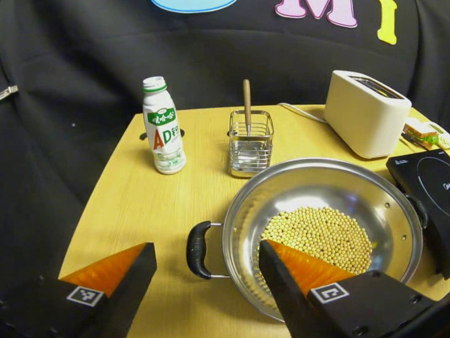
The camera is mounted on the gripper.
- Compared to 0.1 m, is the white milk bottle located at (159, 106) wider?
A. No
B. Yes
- A
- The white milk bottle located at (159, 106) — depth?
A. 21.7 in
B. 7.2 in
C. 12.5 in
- C
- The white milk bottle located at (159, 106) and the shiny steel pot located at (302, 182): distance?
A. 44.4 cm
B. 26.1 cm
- B
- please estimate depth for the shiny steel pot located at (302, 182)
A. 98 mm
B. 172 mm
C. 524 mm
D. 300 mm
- D
